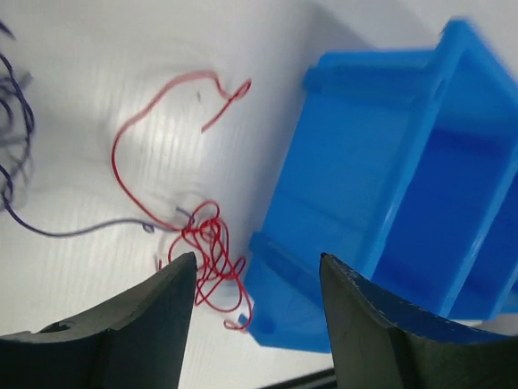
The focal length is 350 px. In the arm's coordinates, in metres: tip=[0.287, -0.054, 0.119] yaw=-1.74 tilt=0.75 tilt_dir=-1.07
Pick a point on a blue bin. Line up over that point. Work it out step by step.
Blue bin: at (406, 156)
Where the gripper would land: (157, 186)
Error right in the image: about 0.105 m
Error up in the image: about 0.028 m
Image right, in the arm's axes = (cos(yaw), sin(yaw)) = (cos(-1.74), sin(-1.74)) = (-0.168, -0.986)
Image up, in the arm's axes = (-sin(yaw), cos(yaw)) = (0.986, -0.168)
Move = error right * image right + error up * image up = 0.105 * (-0.168, -0.986) + 0.028 * (0.986, -0.168) = (0.010, -0.108) m
New position = tip + move = (0.287, -0.054) + (0.010, -0.108) = (0.297, -0.162) m
Distance to move = sqrt(0.010^2 + (-0.108)^2) = 0.108 m
Lined up to begin with (within 0.02 m)? 0.108 >= 0.02, so no
